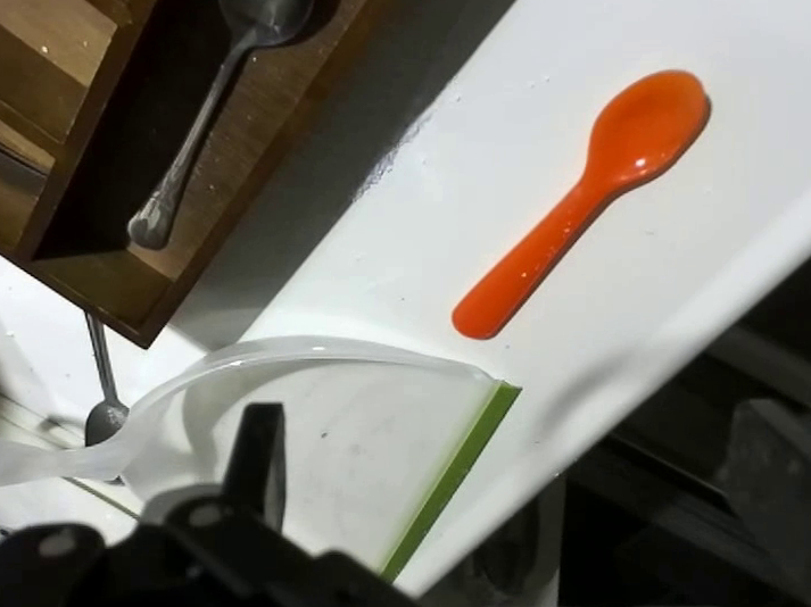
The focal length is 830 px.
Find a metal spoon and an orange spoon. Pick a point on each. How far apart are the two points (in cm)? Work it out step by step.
Metal spoon: at (104, 408), depth ~ 51.3 cm
Orange spoon: at (654, 115), depth ~ 32.0 cm
Offset across the image ~ 29.9 cm
Depth offset = 51.3 - 32.0 = 19.3 cm
Straight-line distance = sqrt(offset across the image**2 + depth offset**2) = sqrt(29.9**2 + 19.3**2) = 35.6 cm
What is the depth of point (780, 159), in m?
0.323
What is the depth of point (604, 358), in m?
0.394
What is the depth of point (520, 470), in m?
0.447
